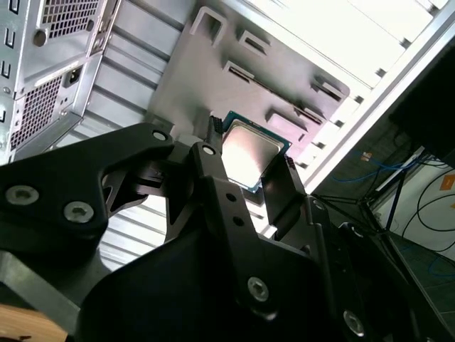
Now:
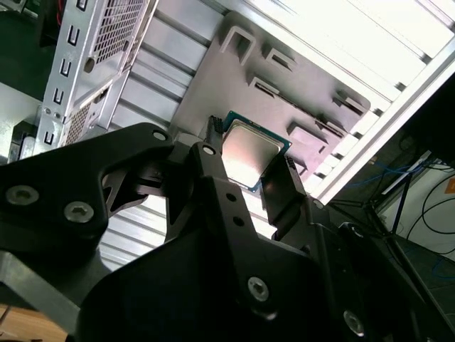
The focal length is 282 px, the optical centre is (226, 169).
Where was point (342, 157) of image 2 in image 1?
[323, 146]
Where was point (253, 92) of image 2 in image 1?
[228, 78]
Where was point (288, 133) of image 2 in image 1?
[267, 120]
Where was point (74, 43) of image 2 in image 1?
[16, 11]
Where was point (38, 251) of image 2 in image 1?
on the gripper
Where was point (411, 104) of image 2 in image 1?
[391, 90]
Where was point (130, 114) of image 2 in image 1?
[106, 101]
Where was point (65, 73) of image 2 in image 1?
[10, 44]
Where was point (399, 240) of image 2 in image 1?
[395, 237]
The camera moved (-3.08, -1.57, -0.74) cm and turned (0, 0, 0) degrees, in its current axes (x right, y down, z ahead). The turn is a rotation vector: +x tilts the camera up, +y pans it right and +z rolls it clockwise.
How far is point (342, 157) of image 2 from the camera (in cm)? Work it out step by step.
Same point in image 1: (323, 146)
Lens distortion: small
With the camera's turn undone = (323, 146) rotated by (0, 0, 0) degrees = (323, 146)
Parallax in x = 323 - 342 = -19 px
Pixels from centre = 323 - 226 = 97 px
Depth = (focal length × move right - pixels from centre × move ahead) / parallax = (282 × (-3.08) - 97 × (-0.74)) / (-19) = (-868.56 - (-71.78)) / (-19) = -796.78 / (-19) = 41.9 cm
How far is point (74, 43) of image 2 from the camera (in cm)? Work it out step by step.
Same point in image 1: (16, 11)
Lens distortion: small
With the camera's turn undone = (16, 11) rotated by (0, 0, 0) degrees = (16, 11)
Parallax in x = 16 - 74 = -58 px
Pixels from centre = 16 - 226 = -210 px
Depth = (focal length × move right - pixels from centre × move ahead) / parallax = (282 × (-3.08) - (-210) × (-0.74)) / (-58) = (-868.56 - 155.4) / (-58) = -1023.96 / (-58) = 17.7 cm
